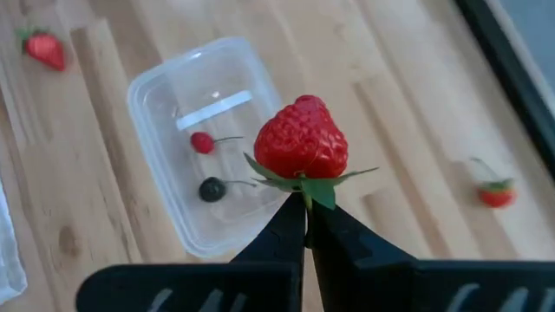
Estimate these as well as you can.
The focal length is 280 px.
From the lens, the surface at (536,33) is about 29.5 centimetres away.
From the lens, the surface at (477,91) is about 29.7 centimetres away.
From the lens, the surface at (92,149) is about 29.6 centimetres away.
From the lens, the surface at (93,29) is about 31.6 centimetres away.
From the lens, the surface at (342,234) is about 7.0 centimetres away.
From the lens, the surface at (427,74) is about 30.1 centimetres away.
